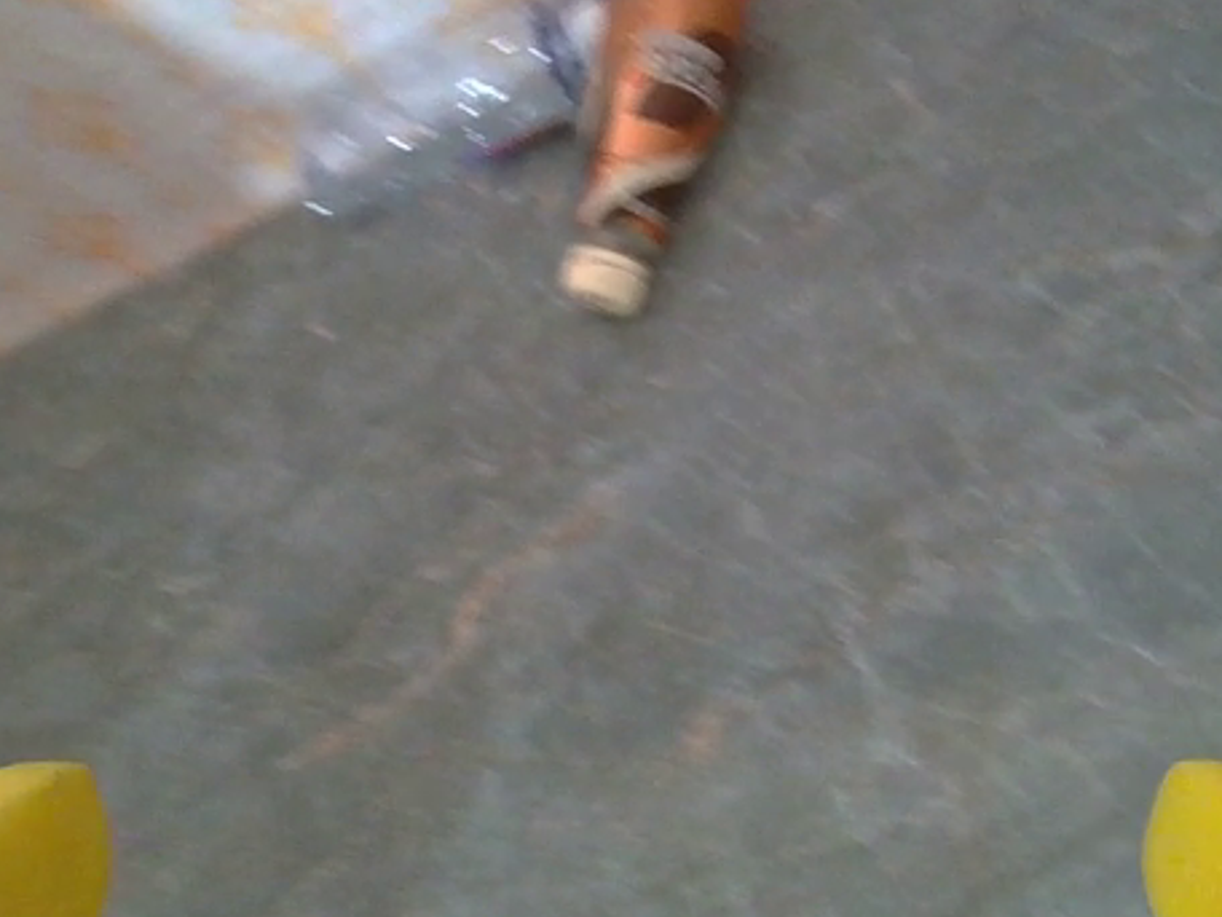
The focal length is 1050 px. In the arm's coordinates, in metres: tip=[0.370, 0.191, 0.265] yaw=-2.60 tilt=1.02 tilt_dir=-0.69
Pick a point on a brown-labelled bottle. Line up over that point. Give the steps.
Brown-labelled bottle: pixel (657, 89)
Going straight down, the gripper lands at: (1051, 913)
Offset right in the image ≈ -0.090 m
Offset up in the image ≈ 0.301 m
Image right, in the arm's axes = (cos(yaw), sin(yaw)) = (cos(-2.60), sin(-2.60)) = (-0.857, -0.516)
Image up, in the arm's axes = (-sin(yaw), cos(yaw)) = (0.516, -0.857)
Move = offset right * image right + offset up * image up = -0.090 * (-0.857, -0.516) + 0.301 * (0.516, -0.857) = (0.232, -0.212) m
Goal = tip + move = (0.370, 0.191) + (0.232, -0.212) = (0.602, -0.021) m
Distance to move = sqrt(0.232^2 + (-0.212)^2) = 0.314 m
Lined up before moving (within 0.02 m)? 0.314 >= 0.02, so no
